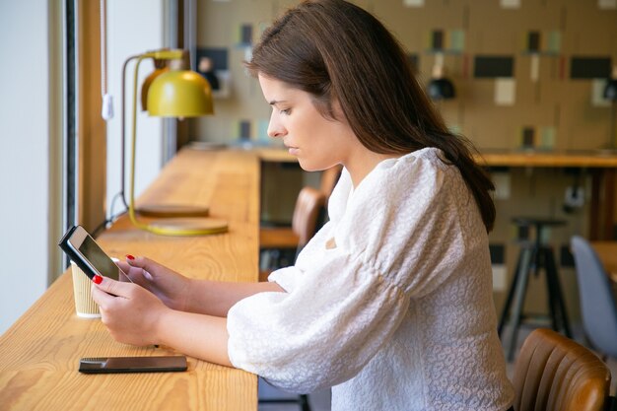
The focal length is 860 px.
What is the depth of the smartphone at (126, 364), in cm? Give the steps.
Opposite edges: (78, 366), (187, 363)
True size parallel to the image plane ≈ 14.5 cm
Size in the image = √((187 − 78)² + (366 − 363)²) = 109 px
Depth = focal length × true size / size in the image = 860 × 14.5 / 109 = 114.4 cm
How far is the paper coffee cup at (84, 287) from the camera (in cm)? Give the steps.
Opposite edges: (75, 263), (81, 317)
True size parallel to the image plane ≈ 8.8 cm
Size in the image = √((81 − 75)² + (317 − 263)²) = 54 px
Depth = focal length × true size / size in the image = 860 × 8.8 / 54 = 140.1 cm
